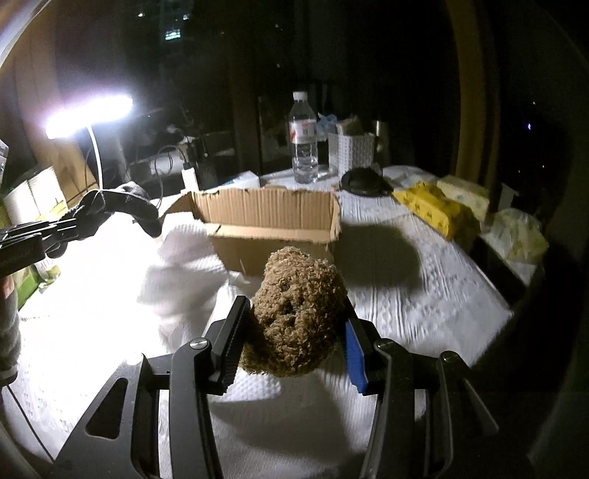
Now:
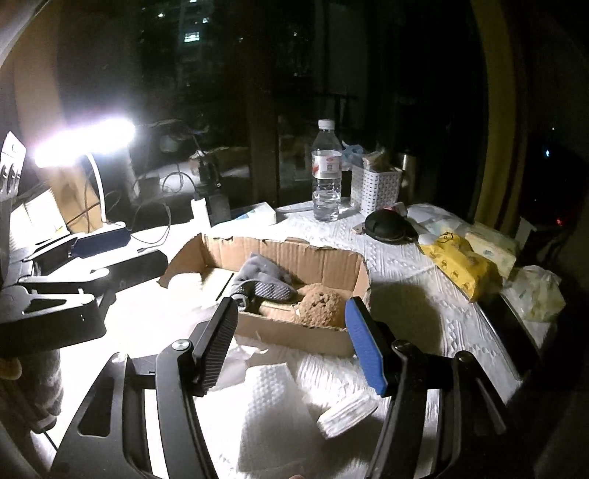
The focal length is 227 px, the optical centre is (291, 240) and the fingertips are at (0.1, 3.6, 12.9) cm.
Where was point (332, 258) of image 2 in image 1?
[307, 200]
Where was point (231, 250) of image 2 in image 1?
[218, 203]
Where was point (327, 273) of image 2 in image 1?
[304, 214]
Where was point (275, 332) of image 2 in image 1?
[257, 257]
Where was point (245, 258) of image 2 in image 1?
[230, 208]
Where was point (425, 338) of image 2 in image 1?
[403, 267]
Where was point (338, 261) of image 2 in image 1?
[313, 202]
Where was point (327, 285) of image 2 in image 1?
[305, 226]
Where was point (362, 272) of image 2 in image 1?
[336, 209]
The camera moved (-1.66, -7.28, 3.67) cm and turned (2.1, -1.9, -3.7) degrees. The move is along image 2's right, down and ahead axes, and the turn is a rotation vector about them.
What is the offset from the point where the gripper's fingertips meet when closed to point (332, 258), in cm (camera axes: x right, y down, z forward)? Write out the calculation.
Match in image 1: (307, 200)
Lens distortion: small
Corrected for the turn = (307, 200) rotated by (-2.1, 1.9, 3.7) degrees = (317, 210)
Shift in y = 210 − 258 = -48 px
Pixels from centre = 210 − 240 = -30 px
Depth = (focal length × move down − pixels from centre × move ahead) / shift = (227 × (-7.28) − (-30) × 3.67) / (-48) = (-1652.56 − (-110.1)) / (-48) = -1542.46 / (-48) = 32.1 cm
Right of the camera = (x − centre x) × depth / focal length = (332 − 291) × 32.1 / 227 = 5.8 cm
Down from the camera = (y − centre y) × depth / focal length = (258 − 240) × 32.1 / 227 = 2.5 cm
From the fingertips = (right, down, depth) − fingertips = (5.8, 2.5, 32.1) − (0.1, 3.6, 12.9) = (5.7, -1.1, 19.2) cm
Is that point where the fingertips would close? no
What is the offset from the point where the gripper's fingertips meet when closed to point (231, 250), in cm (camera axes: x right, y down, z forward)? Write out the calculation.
Match in image 1: (218, 203)
Lens distortion: small
Corrected for the turn = (218, 203) rotated by (-2.1, 1.9, 3.7) degrees = (229, 207)
Shift in y = 207 − 250 = -43 px
Pixels from centre = 207 − 240 = -33 px
Depth = (focal length × move down − pixels from centre × move ahead) / shift = (227 × (-7.28) − (-33) × 3.67) / (-43) = (-1652.56 − (-121.11)) / (-43) = -1531.45 / (-43) = 35.6 cm
Right of the camera ≈ -9.6 cm
Down from the camera ≈ 1.6 cm
From the fingertips = (right, down, depth) − fingertips = (-9.6, 1.6, 35.6) − (0.1, 3.6, 12.9) = (-9.7, -2.0, 22.7) cm
Is that point where the fingertips would close? no
